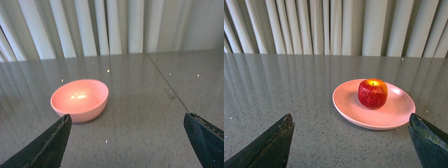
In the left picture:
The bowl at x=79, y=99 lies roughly 303 millimetres from the fingertips.
